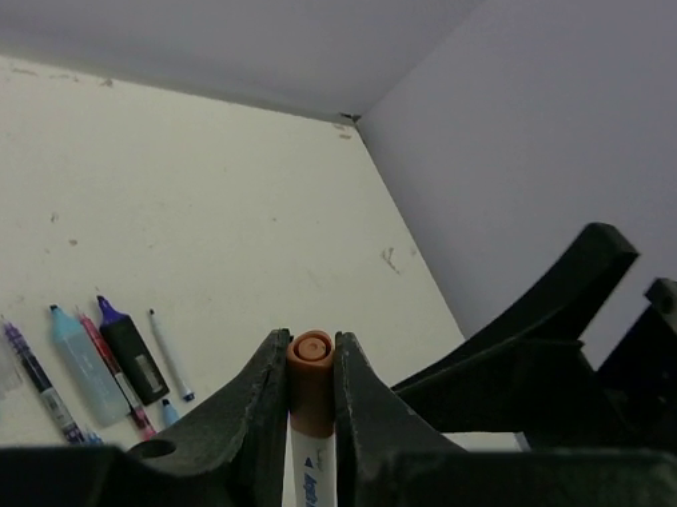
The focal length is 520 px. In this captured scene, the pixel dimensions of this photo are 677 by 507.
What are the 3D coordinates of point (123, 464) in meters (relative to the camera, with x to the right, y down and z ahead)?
(-0.016, 0.015, 0.038)

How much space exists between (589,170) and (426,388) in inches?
25.20

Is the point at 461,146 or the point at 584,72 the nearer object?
the point at 584,72

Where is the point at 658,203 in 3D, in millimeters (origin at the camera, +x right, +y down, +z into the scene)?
(422, -66, 670)

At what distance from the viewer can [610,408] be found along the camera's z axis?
183 millimetres

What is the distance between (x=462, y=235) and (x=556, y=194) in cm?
16.2

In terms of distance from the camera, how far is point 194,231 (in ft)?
1.80

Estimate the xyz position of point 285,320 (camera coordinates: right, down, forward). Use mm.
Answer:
(-58, 74, 571)

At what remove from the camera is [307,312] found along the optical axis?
0.60m

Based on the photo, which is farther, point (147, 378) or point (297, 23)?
point (297, 23)

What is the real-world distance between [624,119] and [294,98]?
1.573ft

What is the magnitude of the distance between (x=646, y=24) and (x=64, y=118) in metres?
0.71

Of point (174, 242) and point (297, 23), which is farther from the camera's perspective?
point (297, 23)

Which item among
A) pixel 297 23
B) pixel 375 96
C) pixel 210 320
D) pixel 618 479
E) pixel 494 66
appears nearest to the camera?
pixel 618 479

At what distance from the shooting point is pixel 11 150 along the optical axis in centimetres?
45.8

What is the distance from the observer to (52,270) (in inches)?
16.85

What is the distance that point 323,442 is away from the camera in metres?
0.14

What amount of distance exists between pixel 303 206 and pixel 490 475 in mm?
672

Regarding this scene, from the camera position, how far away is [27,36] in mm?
530

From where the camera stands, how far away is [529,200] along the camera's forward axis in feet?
2.56

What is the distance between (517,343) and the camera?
0.619ft

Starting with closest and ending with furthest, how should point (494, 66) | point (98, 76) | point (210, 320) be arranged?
point (210, 320) → point (98, 76) → point (494, 66)

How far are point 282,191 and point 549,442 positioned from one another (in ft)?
1.73
